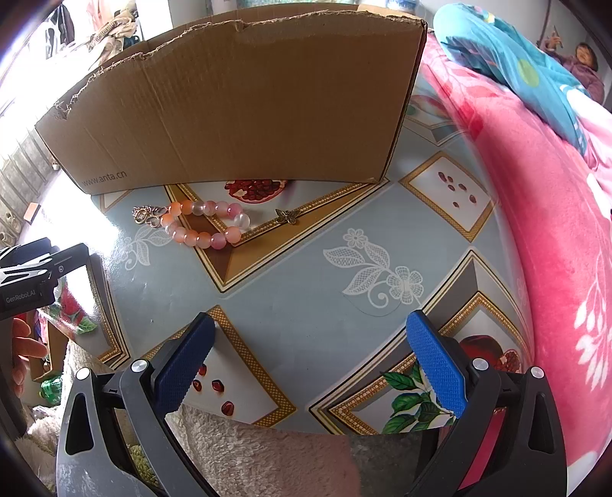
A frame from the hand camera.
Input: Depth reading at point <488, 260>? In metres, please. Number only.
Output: 0.127
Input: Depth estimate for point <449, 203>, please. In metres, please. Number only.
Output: 0.148
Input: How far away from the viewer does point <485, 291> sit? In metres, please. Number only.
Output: 0.117
